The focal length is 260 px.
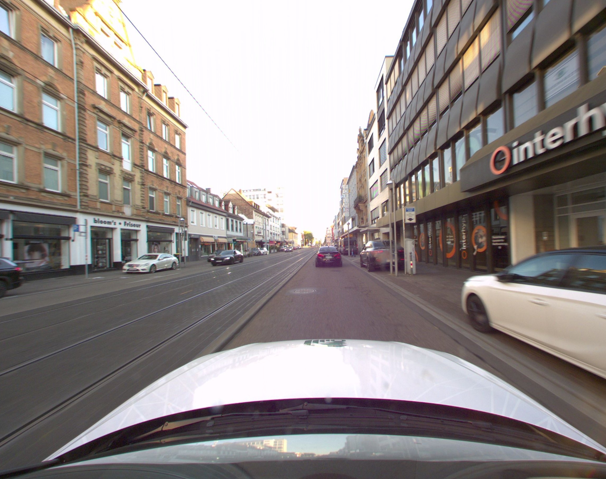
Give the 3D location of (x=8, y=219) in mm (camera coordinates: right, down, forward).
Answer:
(-15070, -985, 14346)

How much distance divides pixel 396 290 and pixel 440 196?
5295mm

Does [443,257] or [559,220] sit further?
[443,257]

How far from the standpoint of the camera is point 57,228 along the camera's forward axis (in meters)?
17.8

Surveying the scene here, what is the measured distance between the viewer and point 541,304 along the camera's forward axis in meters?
2.81

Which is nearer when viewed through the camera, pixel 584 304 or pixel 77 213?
pixel 584 304

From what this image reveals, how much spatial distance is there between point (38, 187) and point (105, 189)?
4690mm

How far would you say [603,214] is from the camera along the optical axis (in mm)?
6818

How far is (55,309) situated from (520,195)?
47.9 feet

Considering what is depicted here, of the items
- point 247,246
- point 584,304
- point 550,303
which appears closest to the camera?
point 584,304

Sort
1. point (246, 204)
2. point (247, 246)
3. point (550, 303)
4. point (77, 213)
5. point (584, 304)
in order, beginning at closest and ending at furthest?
point (584, 304) → point (550, 303) → point (77, 213) → point (247, 246) → point (246, 204)

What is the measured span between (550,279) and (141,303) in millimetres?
8915

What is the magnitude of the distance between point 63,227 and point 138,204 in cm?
636

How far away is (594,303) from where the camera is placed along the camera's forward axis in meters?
2.26

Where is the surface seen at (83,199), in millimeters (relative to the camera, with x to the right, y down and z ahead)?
(-14819, -2682, 18574)

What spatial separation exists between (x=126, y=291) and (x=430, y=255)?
15.8 metres

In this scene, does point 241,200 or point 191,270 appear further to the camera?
point 241,200

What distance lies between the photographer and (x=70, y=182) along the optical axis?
18016 millimetres

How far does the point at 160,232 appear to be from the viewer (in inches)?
1038

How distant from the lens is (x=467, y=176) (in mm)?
8256

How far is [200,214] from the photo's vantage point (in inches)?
1416

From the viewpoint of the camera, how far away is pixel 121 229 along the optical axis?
872 inches

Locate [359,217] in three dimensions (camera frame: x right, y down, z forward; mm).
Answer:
(10650, -3938, 46740)
